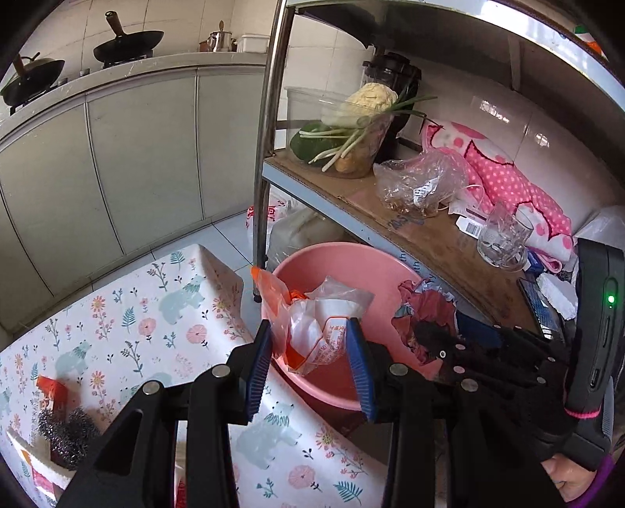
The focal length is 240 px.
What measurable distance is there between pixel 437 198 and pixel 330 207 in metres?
0.181

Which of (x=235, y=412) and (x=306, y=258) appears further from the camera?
(x=306, y=258)

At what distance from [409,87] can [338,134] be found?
0.691 ft

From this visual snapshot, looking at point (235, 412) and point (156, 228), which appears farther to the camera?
point (156, 228)

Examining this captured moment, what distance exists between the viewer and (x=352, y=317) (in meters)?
0.123

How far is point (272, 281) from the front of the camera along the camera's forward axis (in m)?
0.133

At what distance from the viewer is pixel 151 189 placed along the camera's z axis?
0.711 metres

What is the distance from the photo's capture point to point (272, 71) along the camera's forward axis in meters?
0.345

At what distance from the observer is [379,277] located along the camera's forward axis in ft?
1.148

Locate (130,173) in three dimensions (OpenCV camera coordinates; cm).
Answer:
(-61.6, -31.6, 60.7)

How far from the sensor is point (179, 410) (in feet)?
0.202

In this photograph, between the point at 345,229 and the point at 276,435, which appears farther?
the point at 345,229

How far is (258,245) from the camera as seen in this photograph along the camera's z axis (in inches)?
25.35

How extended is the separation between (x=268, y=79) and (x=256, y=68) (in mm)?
522

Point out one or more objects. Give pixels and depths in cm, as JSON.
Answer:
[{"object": "table", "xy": [129, 313], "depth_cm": 20.9}]

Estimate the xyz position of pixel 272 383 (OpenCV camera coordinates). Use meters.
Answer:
(-0.033, 0.101, 0.189)

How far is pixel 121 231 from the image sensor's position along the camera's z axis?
2.290 feet

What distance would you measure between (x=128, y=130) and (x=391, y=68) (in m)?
0.774
